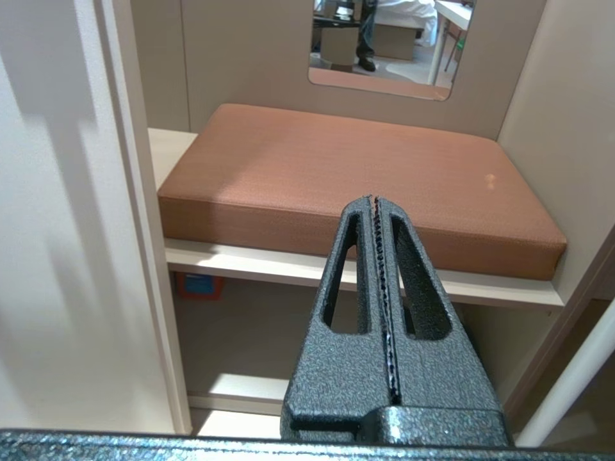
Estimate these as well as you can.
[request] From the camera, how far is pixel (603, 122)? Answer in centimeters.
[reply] About 58.3 centimeters
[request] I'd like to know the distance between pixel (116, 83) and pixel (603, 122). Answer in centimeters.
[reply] About 65.1 centimeters
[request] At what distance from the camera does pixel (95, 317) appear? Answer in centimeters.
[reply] About 59.0 centimeters
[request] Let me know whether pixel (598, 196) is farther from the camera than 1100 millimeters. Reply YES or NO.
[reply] NO
